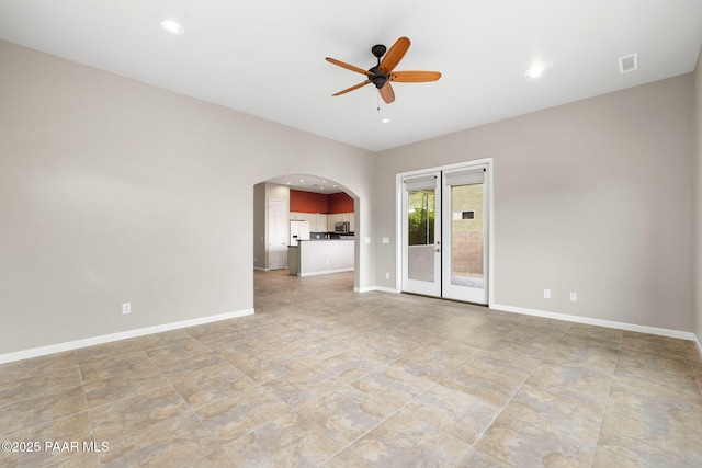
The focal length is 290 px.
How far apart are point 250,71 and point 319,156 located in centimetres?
230

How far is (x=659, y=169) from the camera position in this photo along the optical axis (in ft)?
11.9

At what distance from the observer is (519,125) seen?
15.4 ft

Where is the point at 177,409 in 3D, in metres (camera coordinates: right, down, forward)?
(-1.23, 1.24, 2.08)

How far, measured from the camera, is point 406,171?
621 cm

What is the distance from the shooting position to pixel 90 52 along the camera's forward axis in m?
3.09

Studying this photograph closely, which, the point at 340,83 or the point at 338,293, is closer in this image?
the point at 340,83

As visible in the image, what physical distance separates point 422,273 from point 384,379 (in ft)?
12.4

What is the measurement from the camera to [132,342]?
3.39 meters

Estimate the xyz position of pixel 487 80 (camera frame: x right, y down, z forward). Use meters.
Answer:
(1.69, -1.90, 3.62)

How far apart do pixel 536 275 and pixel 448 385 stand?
300 cm

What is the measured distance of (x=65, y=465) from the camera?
157 centimetres

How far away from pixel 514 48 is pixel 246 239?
418 centimetres

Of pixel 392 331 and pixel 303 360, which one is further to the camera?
pixel 392 331

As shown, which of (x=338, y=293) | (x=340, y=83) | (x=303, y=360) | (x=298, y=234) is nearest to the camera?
(x=303, y=360)

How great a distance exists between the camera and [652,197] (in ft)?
12.0

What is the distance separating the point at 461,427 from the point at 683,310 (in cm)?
362

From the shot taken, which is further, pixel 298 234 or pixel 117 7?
pixel 298 234

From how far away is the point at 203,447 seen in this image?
1694 mm

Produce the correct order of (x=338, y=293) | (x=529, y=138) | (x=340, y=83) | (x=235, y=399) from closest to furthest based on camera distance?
(x=235, y=399) → (x=340, y=83) → (x=529, y=138) → (x=338, y=293)

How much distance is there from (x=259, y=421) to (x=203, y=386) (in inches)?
29.8

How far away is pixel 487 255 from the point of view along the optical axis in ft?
16.5

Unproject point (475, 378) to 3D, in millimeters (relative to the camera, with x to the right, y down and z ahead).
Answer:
(1077, 1252, 2537)
